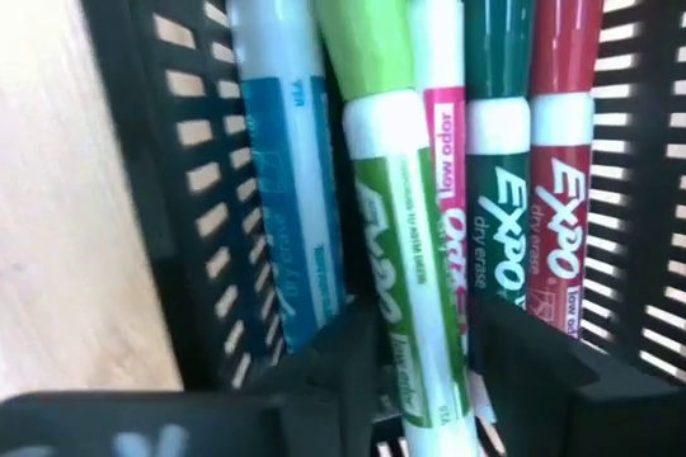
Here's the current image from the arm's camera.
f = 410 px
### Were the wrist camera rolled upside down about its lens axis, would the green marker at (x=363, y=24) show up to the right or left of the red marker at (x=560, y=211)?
Right.

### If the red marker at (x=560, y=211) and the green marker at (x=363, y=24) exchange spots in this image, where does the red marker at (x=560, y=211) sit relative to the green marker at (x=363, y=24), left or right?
Left.

